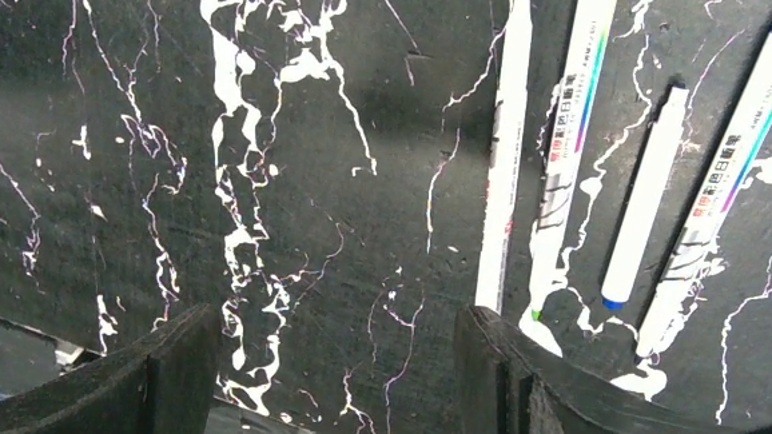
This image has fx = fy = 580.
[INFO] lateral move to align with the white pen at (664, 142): 10.7 centimetres right
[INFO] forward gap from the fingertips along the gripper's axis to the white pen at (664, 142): 6.4 centimetres
